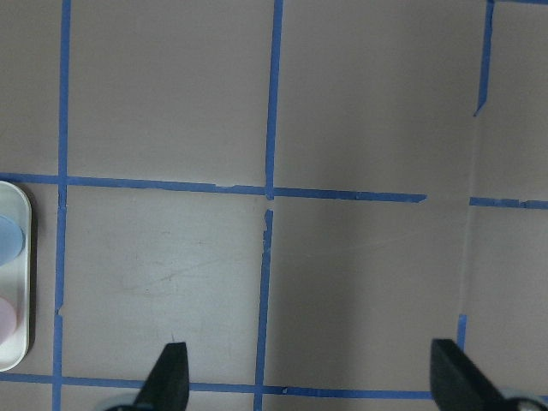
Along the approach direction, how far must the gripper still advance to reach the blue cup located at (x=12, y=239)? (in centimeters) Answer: 28.0 cm
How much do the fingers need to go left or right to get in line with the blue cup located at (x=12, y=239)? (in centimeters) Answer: 30.9 cm to the left
